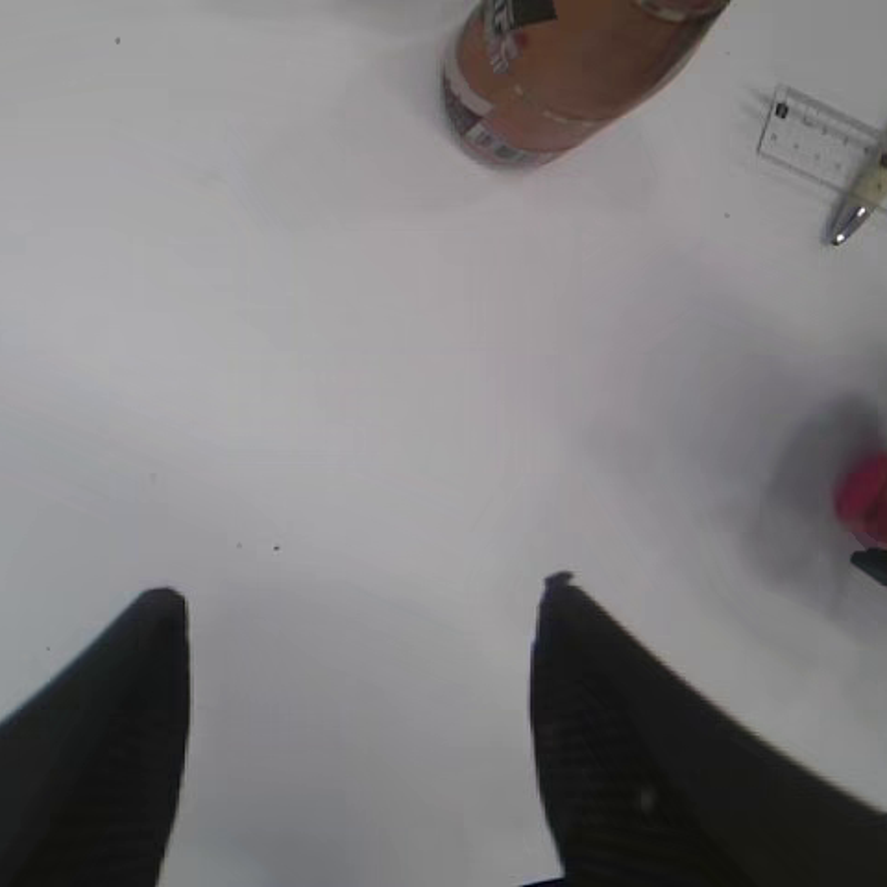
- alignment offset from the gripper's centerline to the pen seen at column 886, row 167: right: 20.6 centimetres; up: 3.4 centimetres
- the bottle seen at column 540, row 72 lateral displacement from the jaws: right: 5.2 centimetres
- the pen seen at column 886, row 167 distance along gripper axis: 26.7 centimetres
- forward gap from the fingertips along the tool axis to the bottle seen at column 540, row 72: 18.0 centimetres
